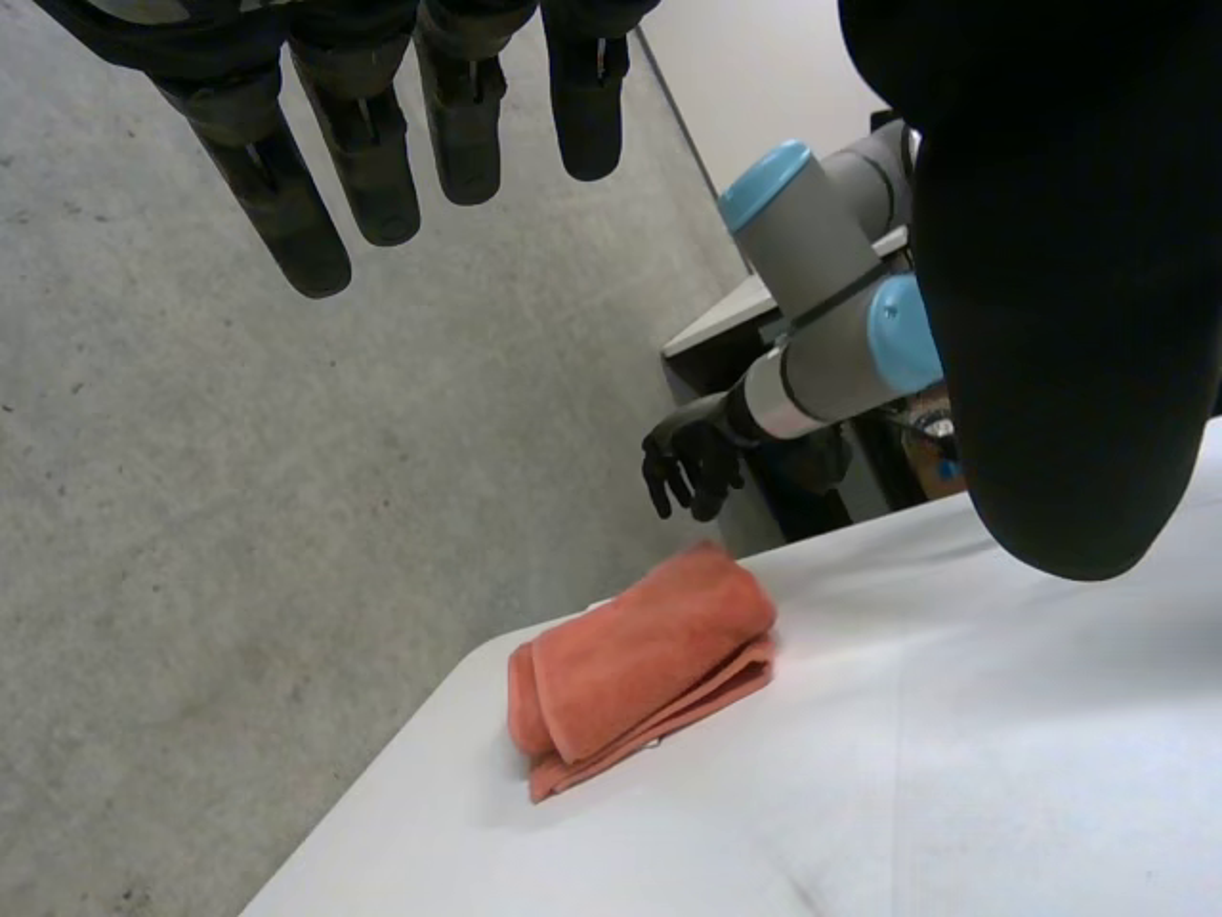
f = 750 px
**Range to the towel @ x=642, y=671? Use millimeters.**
576 mm.

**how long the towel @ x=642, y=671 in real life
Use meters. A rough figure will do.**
0.22 m.

